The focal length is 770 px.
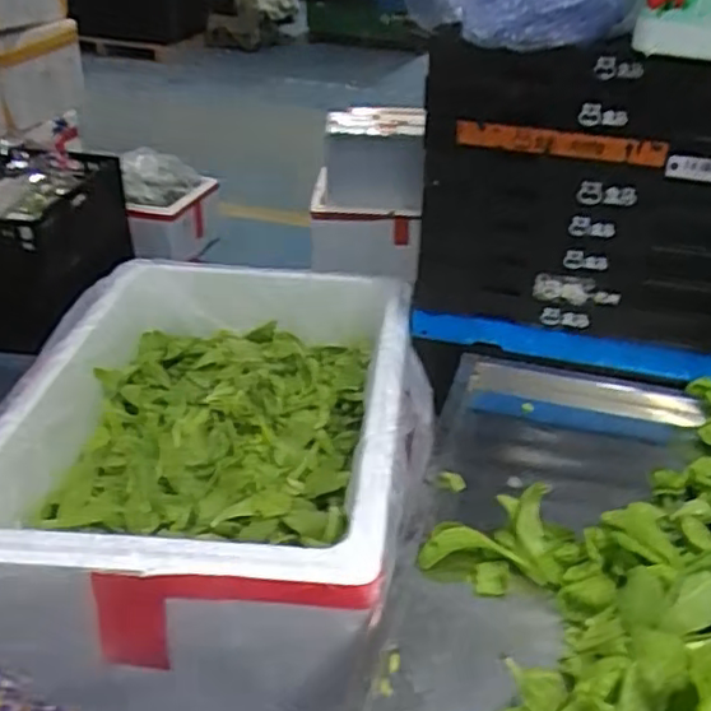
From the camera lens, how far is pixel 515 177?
0.821 meters

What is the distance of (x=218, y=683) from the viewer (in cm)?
69.6

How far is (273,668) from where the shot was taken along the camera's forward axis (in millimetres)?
670

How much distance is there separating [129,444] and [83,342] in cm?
13.1

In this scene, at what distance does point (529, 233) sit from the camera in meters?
0.850

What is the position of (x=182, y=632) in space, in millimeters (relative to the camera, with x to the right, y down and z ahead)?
(-147, 238, 671)

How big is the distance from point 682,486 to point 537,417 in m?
0.214

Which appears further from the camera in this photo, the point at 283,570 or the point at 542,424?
the point at 542,424

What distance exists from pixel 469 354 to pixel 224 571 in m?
0.423

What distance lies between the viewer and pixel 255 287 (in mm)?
1110

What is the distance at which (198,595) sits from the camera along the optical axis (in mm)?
642

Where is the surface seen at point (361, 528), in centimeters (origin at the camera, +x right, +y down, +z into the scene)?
(0.6, 14.7, 65.6)

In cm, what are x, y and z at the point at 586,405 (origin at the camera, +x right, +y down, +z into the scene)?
(27.8, 6.1, 90.5)

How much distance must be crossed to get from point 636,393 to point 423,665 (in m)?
0.439

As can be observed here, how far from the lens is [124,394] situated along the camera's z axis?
97.3 centimetres

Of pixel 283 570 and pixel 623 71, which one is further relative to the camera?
pixel 623 71

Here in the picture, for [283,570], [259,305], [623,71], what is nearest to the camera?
[283,570]

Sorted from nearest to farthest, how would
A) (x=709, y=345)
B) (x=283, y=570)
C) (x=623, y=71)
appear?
(x=283, y=570) → (x=623, y=71) → (x=709, y=345)

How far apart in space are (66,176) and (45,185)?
126 millimetres

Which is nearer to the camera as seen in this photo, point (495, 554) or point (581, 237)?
point (495, 554)

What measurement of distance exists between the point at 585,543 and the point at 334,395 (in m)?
0.398

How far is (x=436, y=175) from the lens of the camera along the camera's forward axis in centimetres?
86.6

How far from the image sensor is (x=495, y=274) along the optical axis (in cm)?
89.0
